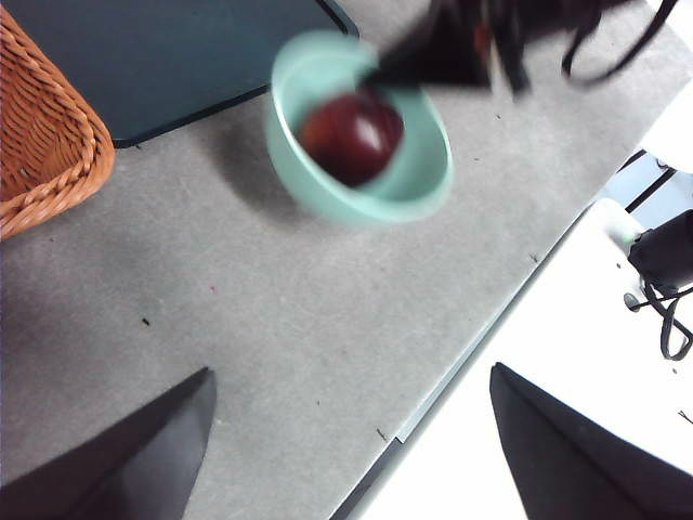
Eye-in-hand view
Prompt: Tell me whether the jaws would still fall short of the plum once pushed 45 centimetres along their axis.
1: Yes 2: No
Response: 2

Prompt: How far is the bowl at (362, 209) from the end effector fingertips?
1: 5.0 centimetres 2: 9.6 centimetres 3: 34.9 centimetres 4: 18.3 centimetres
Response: 4

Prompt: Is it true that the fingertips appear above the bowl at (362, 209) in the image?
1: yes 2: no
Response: 2

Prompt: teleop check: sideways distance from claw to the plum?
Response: left: 0.2 centimetres

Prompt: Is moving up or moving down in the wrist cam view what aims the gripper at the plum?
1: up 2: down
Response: 1

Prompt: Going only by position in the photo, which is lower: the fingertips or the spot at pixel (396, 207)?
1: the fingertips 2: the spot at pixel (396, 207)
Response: 1

